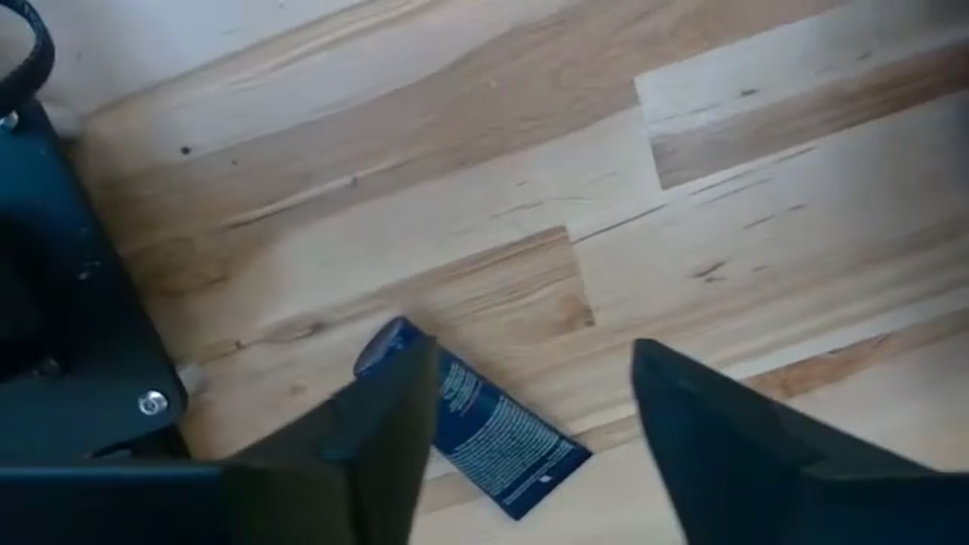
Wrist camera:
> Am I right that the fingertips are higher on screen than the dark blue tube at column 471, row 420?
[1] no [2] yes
2
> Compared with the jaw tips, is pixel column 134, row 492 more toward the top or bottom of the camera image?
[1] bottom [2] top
1
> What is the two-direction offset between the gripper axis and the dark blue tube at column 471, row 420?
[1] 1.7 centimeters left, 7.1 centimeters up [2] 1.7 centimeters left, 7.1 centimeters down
2
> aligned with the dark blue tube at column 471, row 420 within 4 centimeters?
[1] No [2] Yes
1
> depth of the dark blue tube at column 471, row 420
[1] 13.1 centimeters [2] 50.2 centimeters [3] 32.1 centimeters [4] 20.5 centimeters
4
